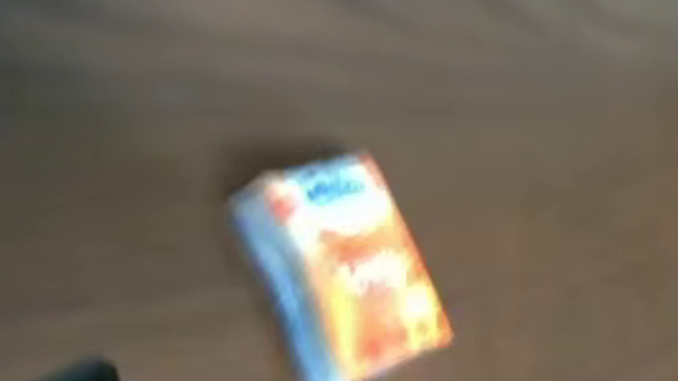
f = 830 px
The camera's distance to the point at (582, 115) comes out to 17 inches.
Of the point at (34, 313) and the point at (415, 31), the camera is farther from the point at (415, 31).
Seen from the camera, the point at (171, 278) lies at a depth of 11 inches.
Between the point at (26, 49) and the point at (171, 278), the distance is 4 inches.
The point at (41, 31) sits 12 inches from the camera.
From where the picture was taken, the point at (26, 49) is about 12 inches away.
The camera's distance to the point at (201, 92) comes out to 13 inches.
